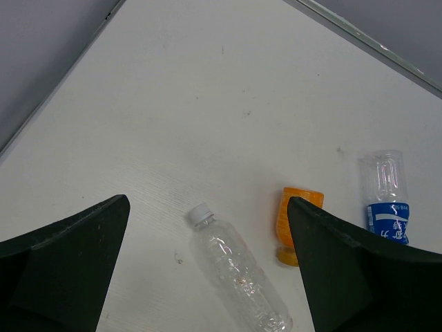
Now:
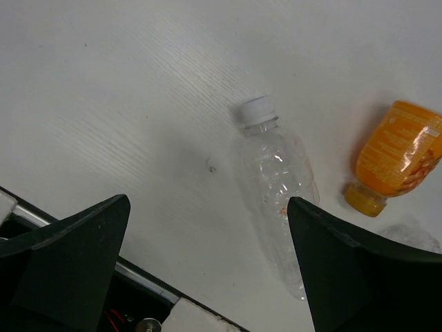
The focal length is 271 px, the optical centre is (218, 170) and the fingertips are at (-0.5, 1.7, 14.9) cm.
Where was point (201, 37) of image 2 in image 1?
[156, 177]
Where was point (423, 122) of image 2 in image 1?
[299, 196]
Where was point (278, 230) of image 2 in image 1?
[239, 298]
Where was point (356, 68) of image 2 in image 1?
[256, 174]
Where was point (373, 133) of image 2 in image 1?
[279, 210]
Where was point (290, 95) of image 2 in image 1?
[218, 198]
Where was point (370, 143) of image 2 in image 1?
[279, 217]
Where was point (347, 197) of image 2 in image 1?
[279, 258]
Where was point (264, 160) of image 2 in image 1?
[214, 246]
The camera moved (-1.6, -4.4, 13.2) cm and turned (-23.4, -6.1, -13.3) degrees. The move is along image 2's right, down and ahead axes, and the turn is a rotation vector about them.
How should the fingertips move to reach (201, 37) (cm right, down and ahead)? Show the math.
In image 1: (156, 177)
Lens distortion: small, but the shift is too small to rely on once the turn is undone
Depth ≈ 25.4 cm
Right of the camera = (x - centre x) · depth / focal length = (201 - 218) · 25.4 / 271 = -1.6 cm
Down from the camera = (y - centre y) · depth / focal length = (37 - 170) · 25.4 / 271 = -12.5 cm
Offset = (right, down, depth) - fingertips = (-1.6, -12.5, 25.4) - (-0.5, 1.7, 14.9) = (-1.1, -14.2, 10.5) cm
If I closed now, would that point be between the fingertips? no
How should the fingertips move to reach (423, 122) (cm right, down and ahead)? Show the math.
In image 1: (299, 196)
Lens distortion: small
Corrected for the turn = (299, 196) rotated by (23.4, 6.1, 13.3) degrees = (339, 106)
Shift in x = 339 - 423 = -84 px
Pixels from centre = 339 - 218 = 121 px
Depth = (focal length · move right - pixels from centre · move ahead) / shift = (271 · (-1.6) - 121 · 13.2) / (-84) = (-433.6 - 1597.2) / (-84) = -2030.8 / (-84) = 24.2 cm
Right of the camera ≈ 18.7 cm
Down from the camera ≈ -4.4 cm
Offset = (right, down, depth) - fingertips = (18.7, -4.4, 24.2) - (-0.5, 1.7, 14.9) = (19.2, -6.1, 9.3) cm
If I closed now, would that point be between the fingertips? no
